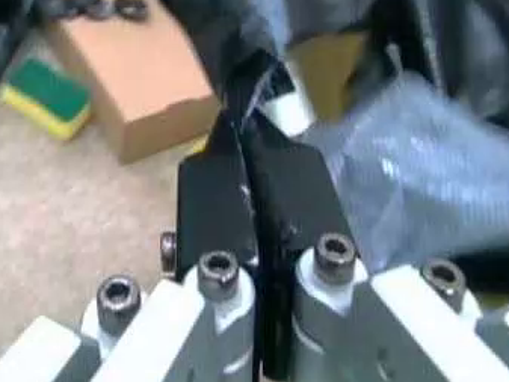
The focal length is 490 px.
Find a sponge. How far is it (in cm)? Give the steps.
Location: (47, 97)
Opposite edges: (14, 74), (85, 122)
Apparent span = sqrt((85 - 14)^2 + (122 - 74)^2) = 86 px
Physical span: about 11.3 cm
Distance from the camera = focal length * physical span / apparent span = 490 * 11.3 / 86 = 64.4 cm
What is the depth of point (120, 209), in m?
0.62
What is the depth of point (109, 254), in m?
0.57
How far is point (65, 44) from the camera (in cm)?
73.3
